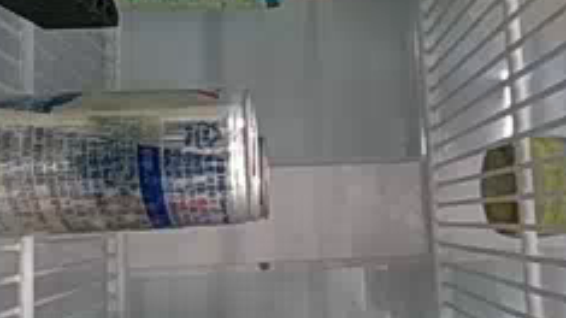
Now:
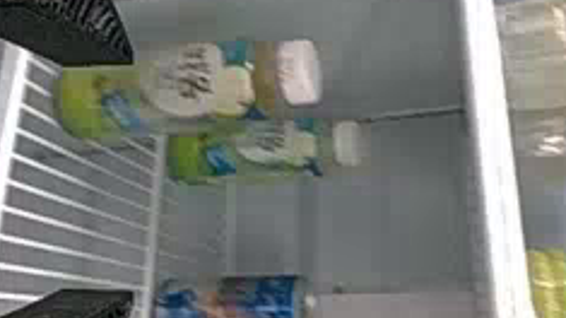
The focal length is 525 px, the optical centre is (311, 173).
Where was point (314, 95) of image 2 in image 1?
out of view
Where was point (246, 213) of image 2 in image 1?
[136, 63]
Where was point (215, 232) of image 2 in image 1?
[96, 86]
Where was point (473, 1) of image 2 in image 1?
out of view
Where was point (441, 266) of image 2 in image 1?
[386, 134]
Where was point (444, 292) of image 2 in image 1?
[392, 163]
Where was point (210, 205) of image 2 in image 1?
[89, 49]
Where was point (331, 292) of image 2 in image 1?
hidden
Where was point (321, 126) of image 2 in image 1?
out of view
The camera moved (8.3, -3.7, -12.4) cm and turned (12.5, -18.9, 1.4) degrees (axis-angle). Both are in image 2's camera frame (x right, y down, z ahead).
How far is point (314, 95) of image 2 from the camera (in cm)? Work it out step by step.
In image 1: out of view, so can't triangulate
Depth by eye ≈ 33.2 cm
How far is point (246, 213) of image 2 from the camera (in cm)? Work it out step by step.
In image 1: (136, 63)
Lens distortion: small
Corrected for the turn = (136, 63) rotated by (-12.5, 18.9, -1.4) degrees = (316, 185)
Shift in x = 316 - 246 = 70 px
Pixels from centre = 316 - 311 = 5 px
Depth = (focal length · move right - pixels from centre · move ahead) / shift = (525 · 8.3 - 5 · (-12.4)) / 70 = (4357.5 - (-62)) / 70 = 4419.5 / 70 = 63.1 cm
